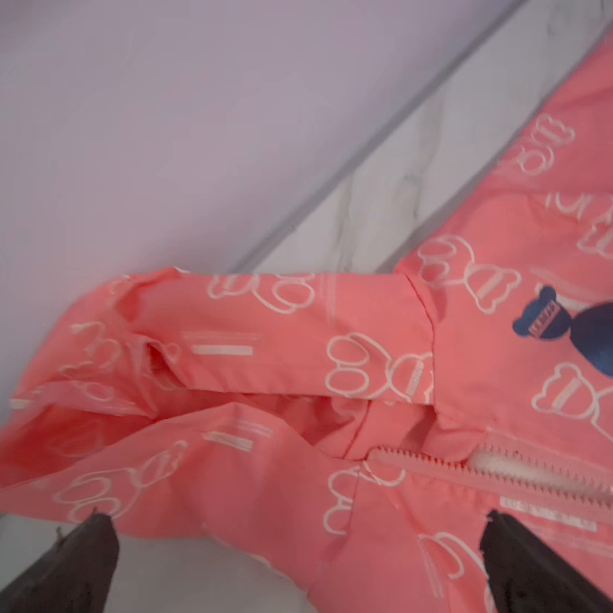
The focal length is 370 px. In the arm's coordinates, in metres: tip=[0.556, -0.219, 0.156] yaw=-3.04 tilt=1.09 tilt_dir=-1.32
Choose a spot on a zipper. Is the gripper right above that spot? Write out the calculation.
Zipper: at (514, 475)
Spot straight below the gripper: (372, 563)
Offset right in the image ≈ 0.079 m
Offset up in the image ≈ 0.039 m
Image right, in the arm's axes = (cos(yaw), sin(yaw)) = (cos(-3.04), sin(-3.04)) = (-0.995, -0.101)
Image up, in the arm's axes = (-sin(yaw), cos(yaw)) = (0.101, -0.995)
Move = offset right × image right + offset up × image up = 0.079 × (-0.995, -0.101) + 0.039 × (0.101, -0.995) = (-0.075, -0.047) m
Target = tip + move = (0.556, -0.219) + (-0.075, -0.047) = (0.481, -0.266) m
Length of the move = √((-0.075)² + (-0.047)²) = 0.089 m
Lined up (within 0.02 m)? 0.089 ≥ 0.02, so no
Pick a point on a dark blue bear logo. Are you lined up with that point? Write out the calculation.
Dark blue bear logo: at (609, 326)
Spot straight below the gripper: (372, 563)
Offset right in the image ≈ 0.154 m
Offset up in the image ≈ 0.115 m
Image right, in the arm's axes = (cos(yaw), sin(yaw)) = (cos(-3.04), sin(-3.04)) = (-0.995, -0.101)
Image up, in the arm's axes = (-sin(yaw), cos(yaw)) = (0.101, -0.995)
Move = offset right × image right + offset up × image up = 0.154 × (-0.995, -0.101) + 0.115 × (0.101, -0.995) = (-0.142, -0.130) m
Target = tip + move = (0.556, -0.219) + (-0.142, -0.130) = (0.414, -0.349) m
Length of the move = √((-0.142)² + (-0.130)²) = 0.193 m
Lined up (within 0.02 m)? 0.193 ≥ 0.02, so no
